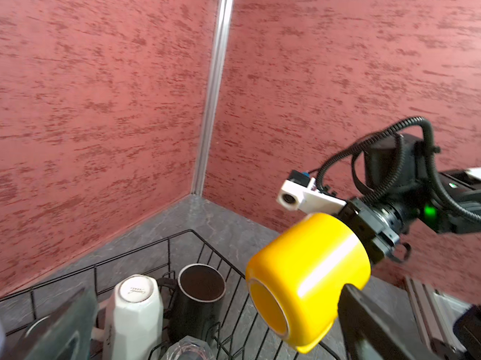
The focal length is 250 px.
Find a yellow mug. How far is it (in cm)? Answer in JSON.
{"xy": [297, 273], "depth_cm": 20.4}
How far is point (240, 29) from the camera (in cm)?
82.5
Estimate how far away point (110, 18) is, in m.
0.48
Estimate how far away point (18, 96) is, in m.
0.39
